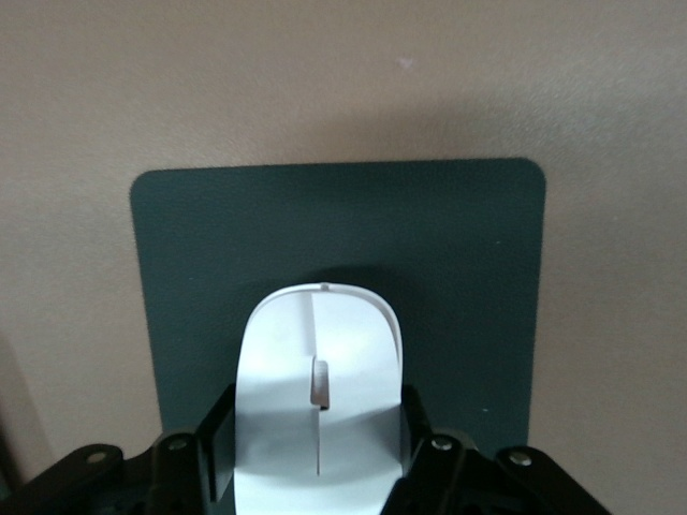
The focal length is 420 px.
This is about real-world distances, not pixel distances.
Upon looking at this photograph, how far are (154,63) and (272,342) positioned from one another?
0.112 m

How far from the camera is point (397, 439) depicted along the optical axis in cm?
13.7

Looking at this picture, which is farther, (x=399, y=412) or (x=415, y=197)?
(x=415, y=197)

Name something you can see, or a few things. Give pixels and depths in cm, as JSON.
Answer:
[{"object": "white mouse", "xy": [319, 354], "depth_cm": 13.4}]

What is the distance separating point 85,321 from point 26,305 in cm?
2.5

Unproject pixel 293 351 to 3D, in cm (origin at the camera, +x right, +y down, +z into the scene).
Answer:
(-1.7, 2.9, 13.4)

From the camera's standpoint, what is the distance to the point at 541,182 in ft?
0.533

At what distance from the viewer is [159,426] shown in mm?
185

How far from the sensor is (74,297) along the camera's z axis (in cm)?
17.2

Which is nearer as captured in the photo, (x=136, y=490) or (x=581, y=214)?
(x=136, y=490)

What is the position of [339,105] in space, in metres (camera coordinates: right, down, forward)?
(-0.003, -0.059, 0.156)

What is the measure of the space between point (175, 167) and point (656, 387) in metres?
0.224

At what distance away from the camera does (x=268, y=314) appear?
0.447ft

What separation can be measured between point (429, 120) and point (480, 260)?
0.192ft

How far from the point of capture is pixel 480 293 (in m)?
0.171

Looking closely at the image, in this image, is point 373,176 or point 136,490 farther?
point 373,176

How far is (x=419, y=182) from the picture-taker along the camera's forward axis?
0.162 meters

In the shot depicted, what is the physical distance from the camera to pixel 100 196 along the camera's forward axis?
0.536ft
